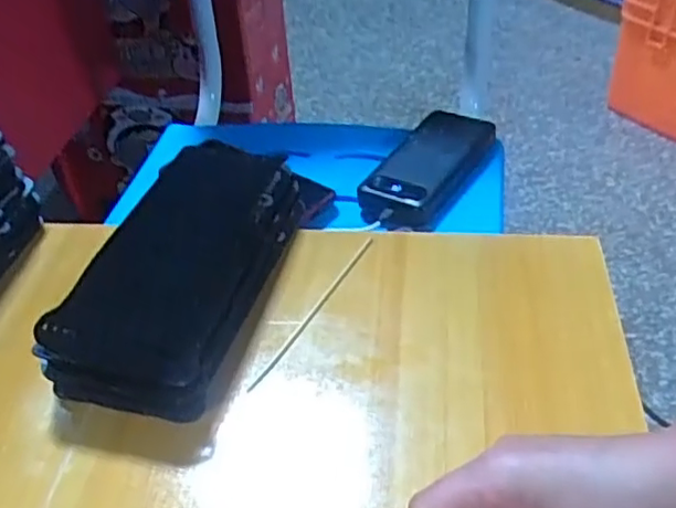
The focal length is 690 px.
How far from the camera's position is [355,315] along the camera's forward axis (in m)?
0.44

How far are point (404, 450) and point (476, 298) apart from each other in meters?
0.14

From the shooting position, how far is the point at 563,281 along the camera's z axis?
1.511ft

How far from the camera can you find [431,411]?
1.224 ft

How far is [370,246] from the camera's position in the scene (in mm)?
482

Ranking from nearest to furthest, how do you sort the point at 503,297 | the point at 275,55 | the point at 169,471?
the point at 169,471, the point at 503,297, the point at 275,55

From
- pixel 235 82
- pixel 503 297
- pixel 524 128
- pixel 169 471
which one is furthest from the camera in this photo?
pixel 524 128

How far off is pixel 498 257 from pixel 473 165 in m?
0.27

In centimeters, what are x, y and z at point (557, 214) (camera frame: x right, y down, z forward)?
(45.2, -8.1, 141.6)

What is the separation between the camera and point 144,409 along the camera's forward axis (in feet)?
1.25

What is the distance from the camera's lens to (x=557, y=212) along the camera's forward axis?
4.663 feet

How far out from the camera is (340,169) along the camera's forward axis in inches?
31.89

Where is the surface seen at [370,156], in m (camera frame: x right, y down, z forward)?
(0.038, -0.113, 0.795)

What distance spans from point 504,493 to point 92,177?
1553 millimetres

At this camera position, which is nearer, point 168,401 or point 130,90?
point 168,401

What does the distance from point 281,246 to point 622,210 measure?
1.13 m

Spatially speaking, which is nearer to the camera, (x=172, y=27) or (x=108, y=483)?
(x=108, y=483)

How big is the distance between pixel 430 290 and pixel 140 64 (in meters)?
1.20

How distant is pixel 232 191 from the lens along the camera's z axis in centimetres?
48.8

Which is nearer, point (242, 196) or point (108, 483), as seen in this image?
point (108, 483)

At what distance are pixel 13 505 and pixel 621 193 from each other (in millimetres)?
1402

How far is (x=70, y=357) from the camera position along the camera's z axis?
14.65 inches

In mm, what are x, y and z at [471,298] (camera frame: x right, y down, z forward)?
(88, 30, 455)
